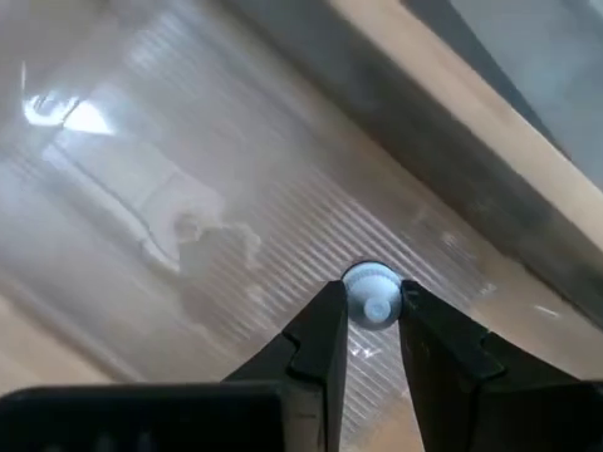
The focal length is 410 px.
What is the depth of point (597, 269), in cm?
14.7
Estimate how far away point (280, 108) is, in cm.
14.9
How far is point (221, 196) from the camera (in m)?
0.150
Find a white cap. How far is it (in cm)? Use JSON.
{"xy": [371, 280], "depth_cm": 10.8}
